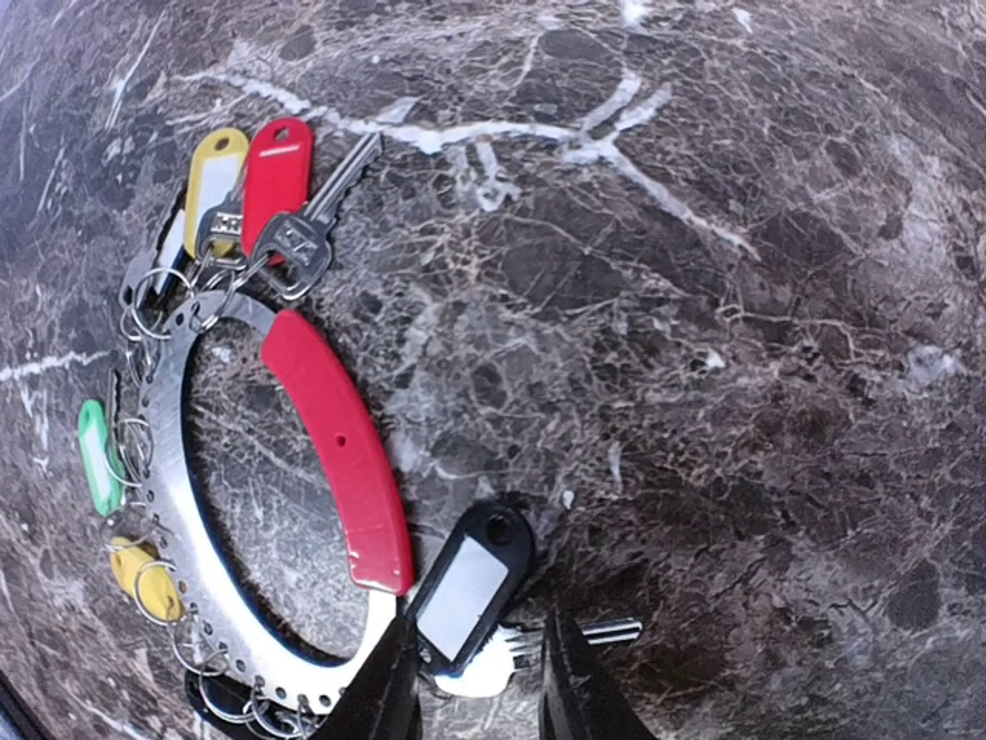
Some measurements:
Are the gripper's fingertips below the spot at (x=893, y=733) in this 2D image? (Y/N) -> N
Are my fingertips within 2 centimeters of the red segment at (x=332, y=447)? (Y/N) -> N
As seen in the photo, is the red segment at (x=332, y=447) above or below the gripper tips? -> above
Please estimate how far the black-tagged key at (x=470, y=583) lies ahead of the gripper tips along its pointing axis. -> around 2.1 centimeters
